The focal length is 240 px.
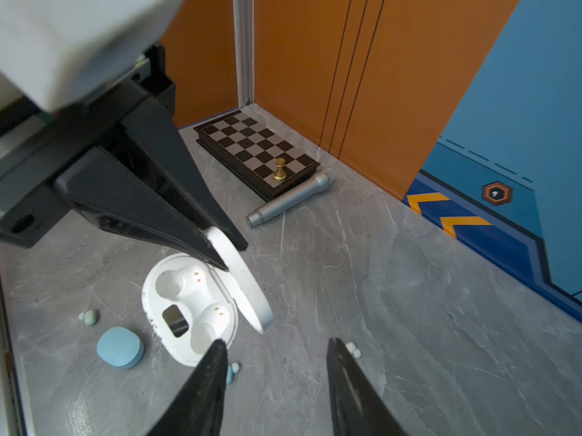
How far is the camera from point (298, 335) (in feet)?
1.262

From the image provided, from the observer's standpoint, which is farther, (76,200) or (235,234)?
(235,234)

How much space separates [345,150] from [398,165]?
14.9 centimetres

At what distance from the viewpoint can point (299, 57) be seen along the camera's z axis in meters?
0.649

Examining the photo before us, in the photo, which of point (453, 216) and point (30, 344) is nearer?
point (30, 344)

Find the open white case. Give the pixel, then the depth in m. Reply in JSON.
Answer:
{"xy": [182, 291], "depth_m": 0.133}

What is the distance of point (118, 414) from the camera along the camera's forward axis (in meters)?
0.301

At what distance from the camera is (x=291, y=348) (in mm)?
372

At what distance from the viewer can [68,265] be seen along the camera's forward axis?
408 millimetres

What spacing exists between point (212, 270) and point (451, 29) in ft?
1.716

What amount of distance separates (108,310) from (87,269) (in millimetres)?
91

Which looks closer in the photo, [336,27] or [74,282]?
[74,282]

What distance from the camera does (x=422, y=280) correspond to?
1.547 feet

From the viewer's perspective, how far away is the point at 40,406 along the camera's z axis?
295 millimetres

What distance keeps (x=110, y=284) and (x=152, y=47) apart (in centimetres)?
41.5

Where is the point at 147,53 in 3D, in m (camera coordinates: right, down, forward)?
(-0.068, -0.073, 0.110)

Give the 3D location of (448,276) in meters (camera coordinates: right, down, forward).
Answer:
(0.296, 0.103, 0.485)

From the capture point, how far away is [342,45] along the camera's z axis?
0.551m
